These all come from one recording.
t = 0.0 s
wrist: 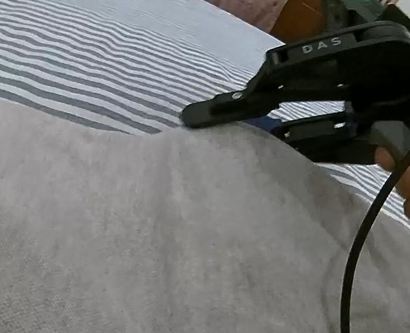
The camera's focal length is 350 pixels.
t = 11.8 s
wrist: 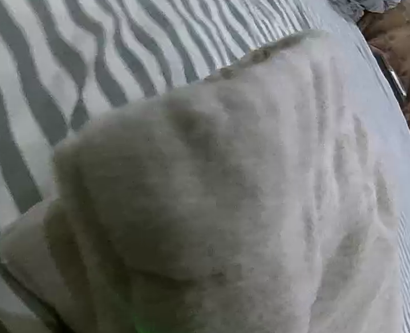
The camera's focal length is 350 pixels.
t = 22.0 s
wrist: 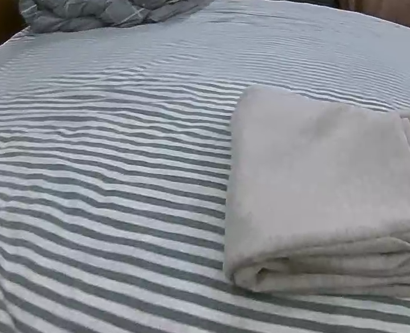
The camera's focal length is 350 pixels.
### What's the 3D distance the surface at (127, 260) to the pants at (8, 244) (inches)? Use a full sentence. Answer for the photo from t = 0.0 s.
As the crow flies, the surface at (127, 260) to the pants at (8, 244) is 1.8 in.

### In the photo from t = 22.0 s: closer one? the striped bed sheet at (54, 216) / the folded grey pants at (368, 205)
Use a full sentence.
Of the two, the striped bed sheet at (54, 216) and the folded grey pants at (368, 205), the one nearest the camera is the folded grey pants.

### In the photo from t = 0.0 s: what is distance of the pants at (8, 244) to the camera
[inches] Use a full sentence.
The camera depth at the pants at (8, 244) is 4.2 in.

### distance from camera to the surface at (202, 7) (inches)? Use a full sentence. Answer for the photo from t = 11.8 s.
Seen from the camera, the surface at (202, 7) lies at a depth of 8.1 in.

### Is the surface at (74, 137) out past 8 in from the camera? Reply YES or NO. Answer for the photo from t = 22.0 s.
YES

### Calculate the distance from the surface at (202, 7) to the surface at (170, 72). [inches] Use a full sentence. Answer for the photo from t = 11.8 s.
The distance from the surface at (202, 7) to the surface at (170, 72) is 3.1 in.

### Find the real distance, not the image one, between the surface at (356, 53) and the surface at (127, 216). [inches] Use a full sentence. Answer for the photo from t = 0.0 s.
The estimated distance from the surface at (127, 216) to the surface at (356, 53) is 5.1 in.

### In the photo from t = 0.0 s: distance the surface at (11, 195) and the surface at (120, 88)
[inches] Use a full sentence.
A string stretched from the surface at (11, 195) to the surface at (120, 88) would measure 5.0 in.

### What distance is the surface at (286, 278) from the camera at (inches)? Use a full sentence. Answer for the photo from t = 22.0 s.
Looking through the camera, the surface at (286, 278) is about 9.5 in away.

